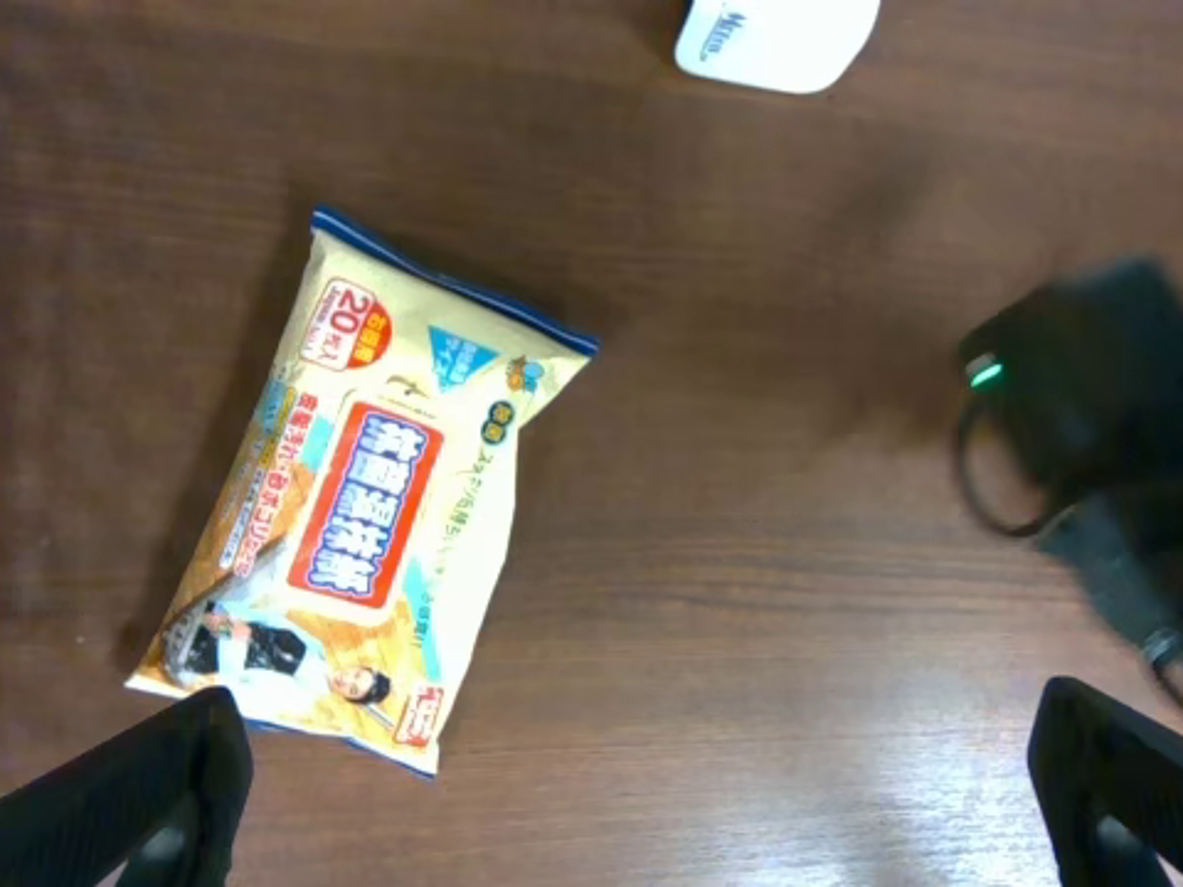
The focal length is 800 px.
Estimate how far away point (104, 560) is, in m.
0.35
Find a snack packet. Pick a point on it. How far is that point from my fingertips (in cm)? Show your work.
Where the fingertips would meet: at (635, 729), depth ≈ 9.5 cm
Snack packet: at (343, 567), depth ≈ 34.6 cm
Forward = object depth − fingertip depth = 34.6 − 9.5 = 25.1 cm
Right of the fingertips ≈ -12.9 cm
Down from the fingertips ≈ 1.9 cm
Straight-line distance = √(forward² + right² + down²) = √(25.1² + (-12.9)² + 1.9²) = 28.3 cm
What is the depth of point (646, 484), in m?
0.41
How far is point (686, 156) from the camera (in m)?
0.42
